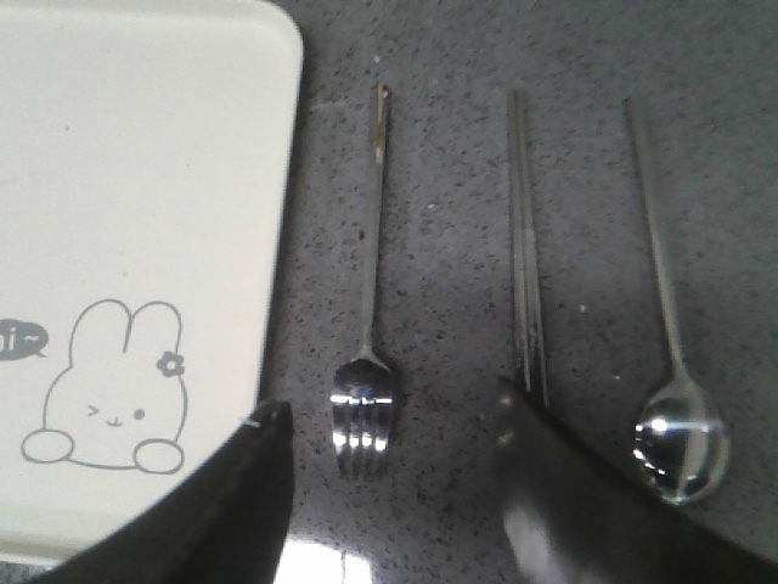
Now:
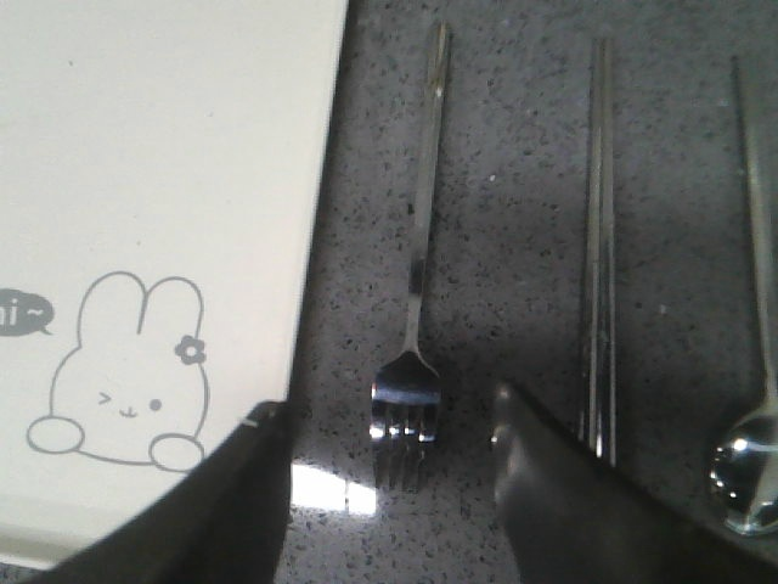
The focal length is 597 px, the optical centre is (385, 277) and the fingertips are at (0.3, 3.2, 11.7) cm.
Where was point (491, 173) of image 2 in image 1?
[430, 202]
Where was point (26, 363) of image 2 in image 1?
[22, 383]
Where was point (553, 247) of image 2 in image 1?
[486, 261]
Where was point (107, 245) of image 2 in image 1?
[97, 277]
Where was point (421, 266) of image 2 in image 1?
[373, 280]
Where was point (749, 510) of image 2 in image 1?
[678, 485]
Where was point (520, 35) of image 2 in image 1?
[448, 91]
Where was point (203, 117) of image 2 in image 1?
[182, 167]
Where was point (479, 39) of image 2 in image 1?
[414, 96]
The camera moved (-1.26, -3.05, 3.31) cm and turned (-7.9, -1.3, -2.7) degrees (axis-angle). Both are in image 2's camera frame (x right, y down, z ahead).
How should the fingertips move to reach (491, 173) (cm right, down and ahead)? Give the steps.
Same point in image 1: (430, 202)
Lens distortion: small
Without the rotation = (430, 202) rotated by (7.9, 1.3, 2.7) degrees = (451, 119)
Parallax in y = 119 - 173 = -54 px
Pixels from centre = 119 - 277 = -158 px
Depth = (focal length * move down - pixels from centre * move ahead) / parallax = (597 * (-3.05) - (-158) * 3.31) / (-54) = (-1820.85 - (-522.98)) / (-54) = -1297.87 / (-54) = 24.0 cm
Right of the camera = (x - centre x) * depth / focal length = (491 - 385) * 24.0 / 597 = 4.3 cm
Down from the camera = (y - centre y) * depth / focal length = (173 - 277) * 24.0 / 597 = -4.2 cm
From the fingertips = (right, down, depth) - fingertips = (4.3, -4.2, 24.0) - (0.3, 3.2, 11.7) = (4.0, -7.4, 12.3) cm
Between the fingers? no
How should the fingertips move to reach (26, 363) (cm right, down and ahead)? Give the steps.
Same point in image 1: (22, 383)
Lens distortion: small
Without the rotation = (22, 383) rotated by (7.9, 1.3, 2.7) degrees = (42, 282)
Parallax in y = 282 - 363 = -81 px
Pixels from centre = 282 - 277 = 5 px
Depth = (focal length * move down - pixels from centre * move ahead) / parallax = (597 * (-3.05) - 5 * 3.31) / (-81) = (-1820.85 - 16.55) / (-81) = -1837.4 / (-81) = 22.7 cm
Right of the camera ~ -13.5 cm
Down from the camera ~ 3.2 cm
From the fingertips = (right, down, depth) - fingertips = (-13.5, 3.2, 22.7) - (0.3, 3.2, 11.7) = (-13.8, 0.0, 11.0) cm
Between the fingers? no
